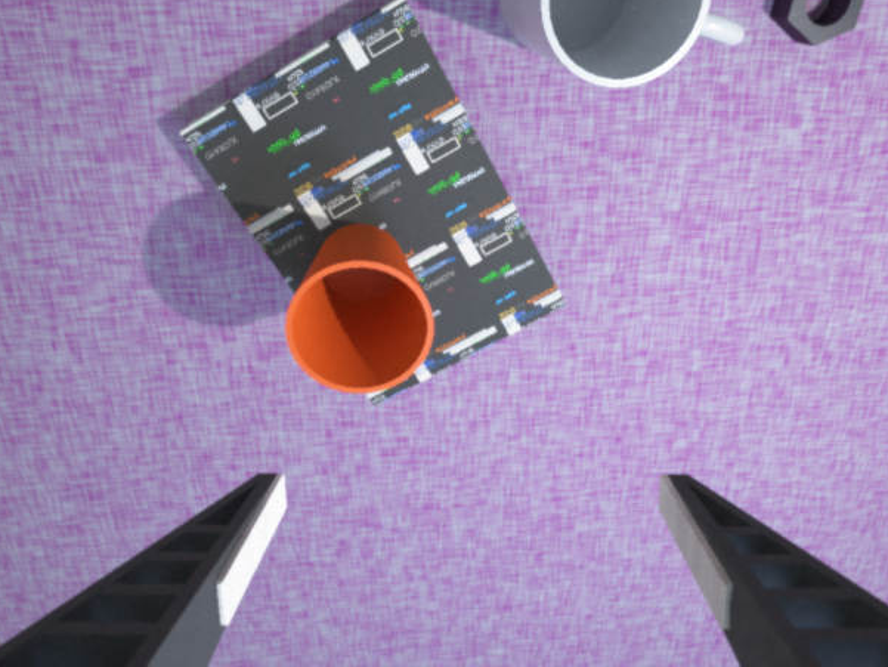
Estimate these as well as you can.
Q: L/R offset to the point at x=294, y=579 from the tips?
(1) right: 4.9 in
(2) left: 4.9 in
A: 2
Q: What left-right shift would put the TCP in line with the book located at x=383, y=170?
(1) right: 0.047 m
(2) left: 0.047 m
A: 2
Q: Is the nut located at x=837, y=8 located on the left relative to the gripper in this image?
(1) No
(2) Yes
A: 1
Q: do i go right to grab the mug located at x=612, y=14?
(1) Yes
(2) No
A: 1
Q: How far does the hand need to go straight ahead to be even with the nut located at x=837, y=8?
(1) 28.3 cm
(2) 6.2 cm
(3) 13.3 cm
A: 1
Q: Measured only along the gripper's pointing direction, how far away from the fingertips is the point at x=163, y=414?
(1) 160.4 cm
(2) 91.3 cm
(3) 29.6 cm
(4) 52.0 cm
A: 3
